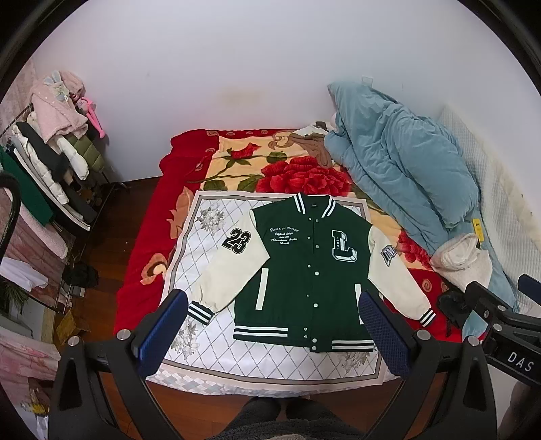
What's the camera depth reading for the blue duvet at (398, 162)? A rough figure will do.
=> Approximately 92 cm.
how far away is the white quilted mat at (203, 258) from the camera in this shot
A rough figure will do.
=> Approximately 90 cm.
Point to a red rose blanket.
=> (145, 237)
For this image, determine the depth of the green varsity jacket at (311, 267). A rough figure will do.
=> Approximately 87 cm.
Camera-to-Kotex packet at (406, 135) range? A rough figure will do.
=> I can't spot any Kotex packet.
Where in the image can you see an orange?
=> I don't see an orange.
